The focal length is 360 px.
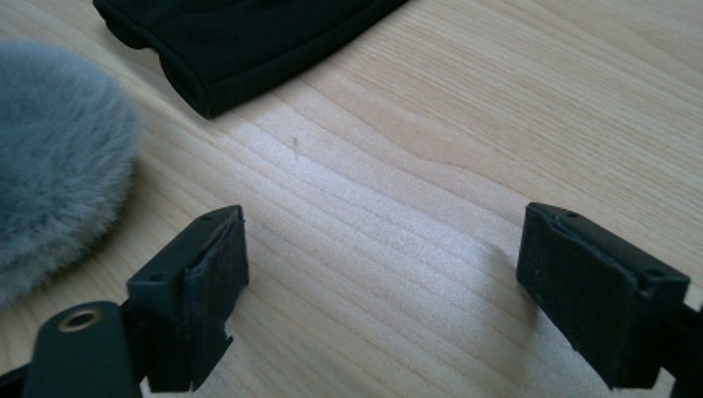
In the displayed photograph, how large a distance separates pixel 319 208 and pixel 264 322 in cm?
3.8

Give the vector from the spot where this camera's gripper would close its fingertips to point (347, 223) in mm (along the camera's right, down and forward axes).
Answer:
(-10, -1, -1)

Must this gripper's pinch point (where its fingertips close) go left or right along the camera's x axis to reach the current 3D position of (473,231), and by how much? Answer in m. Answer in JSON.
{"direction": "right", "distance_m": 0.029}

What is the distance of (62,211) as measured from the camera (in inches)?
3.50

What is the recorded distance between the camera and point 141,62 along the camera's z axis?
0.145 metres

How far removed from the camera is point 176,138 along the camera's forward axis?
0.417 ft

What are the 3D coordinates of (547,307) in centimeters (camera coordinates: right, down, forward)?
(4.3, 2.4, 7.9)

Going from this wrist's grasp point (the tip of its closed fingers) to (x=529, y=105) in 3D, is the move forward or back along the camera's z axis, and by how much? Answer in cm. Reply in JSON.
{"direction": "forward", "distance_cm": 2.4}

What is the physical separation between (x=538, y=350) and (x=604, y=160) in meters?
0.073

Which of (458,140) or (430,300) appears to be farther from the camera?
(458,140)

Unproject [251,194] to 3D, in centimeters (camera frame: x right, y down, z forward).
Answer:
(-3.2, -0.2, 11.6)

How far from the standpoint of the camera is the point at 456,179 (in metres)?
0.120

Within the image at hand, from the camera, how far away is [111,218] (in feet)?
0.334

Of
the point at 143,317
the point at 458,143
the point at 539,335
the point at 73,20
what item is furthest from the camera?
the point at 73,20

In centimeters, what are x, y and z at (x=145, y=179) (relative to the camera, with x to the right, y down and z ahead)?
(-6.8, -0.7, 11.9)

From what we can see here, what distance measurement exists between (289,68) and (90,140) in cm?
7.0

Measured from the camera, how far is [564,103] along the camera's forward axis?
13.7 cm

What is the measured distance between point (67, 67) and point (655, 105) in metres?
0.200

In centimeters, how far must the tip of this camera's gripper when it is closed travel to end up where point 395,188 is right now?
1.5

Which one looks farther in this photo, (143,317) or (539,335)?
(539,335)

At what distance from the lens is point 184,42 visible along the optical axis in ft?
0.426

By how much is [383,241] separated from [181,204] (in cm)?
6.5

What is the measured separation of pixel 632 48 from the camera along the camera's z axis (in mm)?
152

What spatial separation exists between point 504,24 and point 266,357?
6.47 inches

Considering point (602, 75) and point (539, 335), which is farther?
point (602, 75)

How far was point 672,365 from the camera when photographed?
5.7 centimetres

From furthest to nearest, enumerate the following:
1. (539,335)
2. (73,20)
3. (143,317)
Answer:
(73,20) → (539,335) → (143,317)
